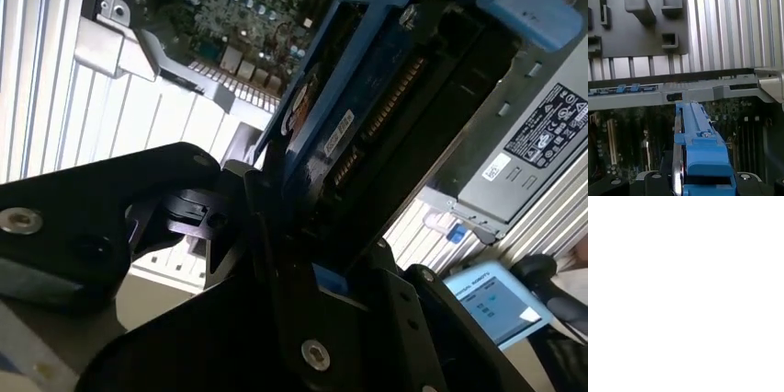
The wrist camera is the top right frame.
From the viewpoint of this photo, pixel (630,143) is 47.2 centimeters away.
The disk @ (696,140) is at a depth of 12.4 centimeters.
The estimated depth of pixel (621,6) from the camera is 44.8 centimeters.
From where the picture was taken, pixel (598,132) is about 46.3 centimeters away.
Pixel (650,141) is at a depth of 47.2 centimeters.
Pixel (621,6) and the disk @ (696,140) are 39.9 centimeters apart.
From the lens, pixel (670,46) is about 42.9 centimeters away.
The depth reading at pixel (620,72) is 46.8 centimeters.
